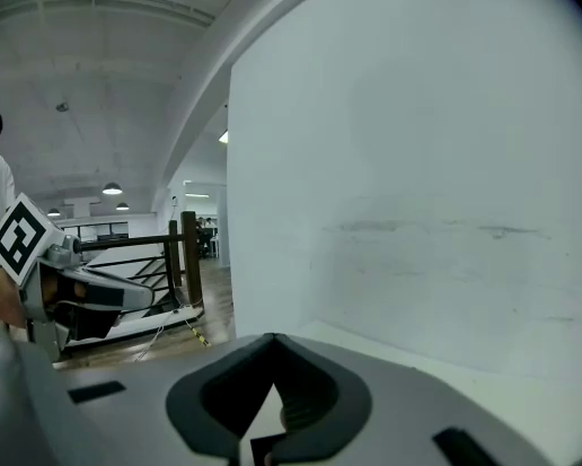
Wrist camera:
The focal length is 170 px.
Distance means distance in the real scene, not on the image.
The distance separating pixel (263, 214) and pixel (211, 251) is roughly 5.03 metres.
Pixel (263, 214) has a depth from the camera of 0.67 metres.
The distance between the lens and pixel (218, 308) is 2.14 metres.
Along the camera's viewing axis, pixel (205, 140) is 3.44 metres out.
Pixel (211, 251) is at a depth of 5.04 metres.
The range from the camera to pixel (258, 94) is 0.67 metres.
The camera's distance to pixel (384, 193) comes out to 0.37 metres.
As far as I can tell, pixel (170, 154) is 1.96 metres from the camera.
